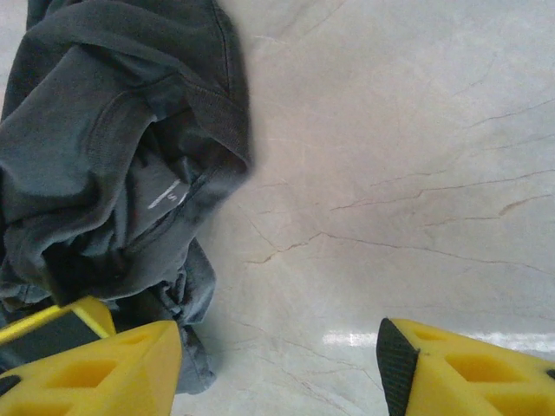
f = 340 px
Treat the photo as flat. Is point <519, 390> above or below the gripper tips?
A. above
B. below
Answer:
B
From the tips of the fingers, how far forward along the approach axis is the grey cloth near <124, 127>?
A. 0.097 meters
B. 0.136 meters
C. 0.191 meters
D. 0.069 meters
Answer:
B
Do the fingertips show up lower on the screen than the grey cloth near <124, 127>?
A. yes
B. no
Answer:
A
